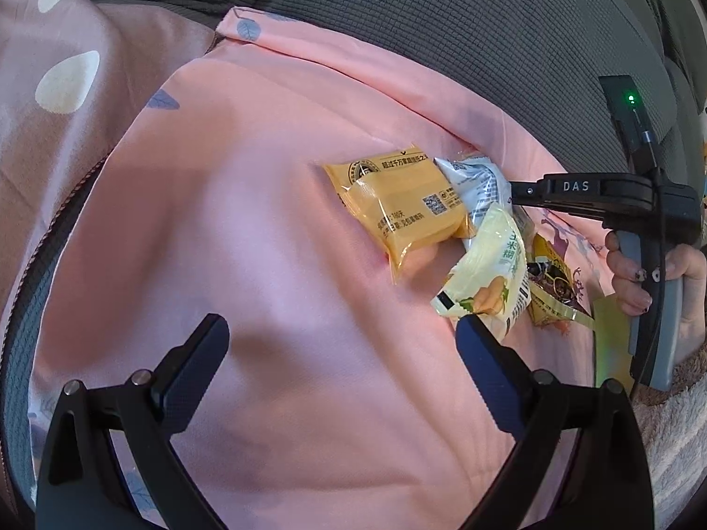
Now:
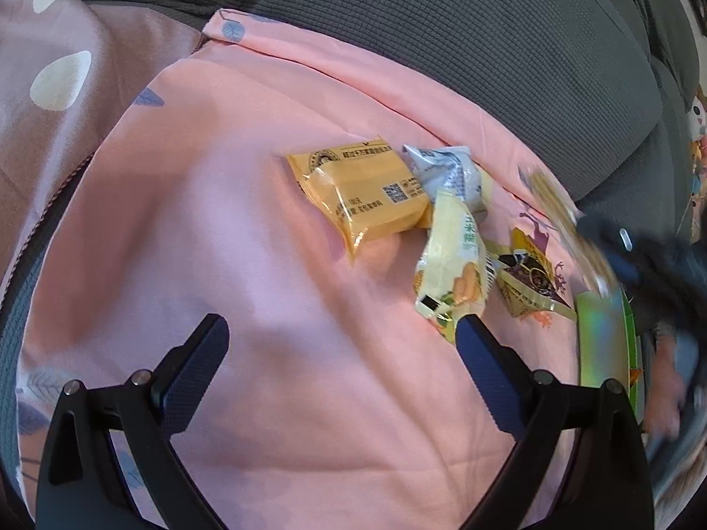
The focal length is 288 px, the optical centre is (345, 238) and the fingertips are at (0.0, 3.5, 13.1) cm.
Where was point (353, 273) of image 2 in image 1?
[391, 288]
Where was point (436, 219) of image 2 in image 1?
[480, 232]
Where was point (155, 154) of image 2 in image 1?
[172, 161]
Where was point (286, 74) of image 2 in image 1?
[306, 75]
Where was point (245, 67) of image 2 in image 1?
[262, 68]
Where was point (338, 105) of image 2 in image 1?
[361, 108]
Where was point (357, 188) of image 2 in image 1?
[398, 200]
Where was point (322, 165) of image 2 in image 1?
[363, 176]
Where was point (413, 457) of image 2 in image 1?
[436, 471]
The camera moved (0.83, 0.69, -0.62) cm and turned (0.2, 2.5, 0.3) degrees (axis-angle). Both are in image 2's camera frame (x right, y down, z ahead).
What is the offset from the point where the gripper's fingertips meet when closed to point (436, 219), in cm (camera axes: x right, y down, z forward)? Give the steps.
Same point in image 1: (480, 232)
Lens distortion: too large to triangulate
Estimated depth ≈ 17.7 cm
Right of the camera ≈ 5.9 cm
Down from the camera ≈ -1.2 cm
From the fingertips = (right, down, depth) − fingertips = (5.9, -1.2, 17.7) − (0.0, 3.5, 13.1) = (5.9, -4.7, 4.6) cm
Between the fingers? no
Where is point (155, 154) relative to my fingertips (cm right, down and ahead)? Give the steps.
Same point in image 1: (172, 161)
Lens distortion: too large to triangulate
Estimated depth ≈ 13.0 cm
Right of the camera ≈ -10.6 cm
Down from the camera ≈ -4.7 cm
From the fingertips = (right, down, depth) − fingertips = (-10.6, -4.7, 13.0) − (0.0, 3.5, 13.1) = (-10.6, -8.2, -0.1) cm
Between the fingers? no
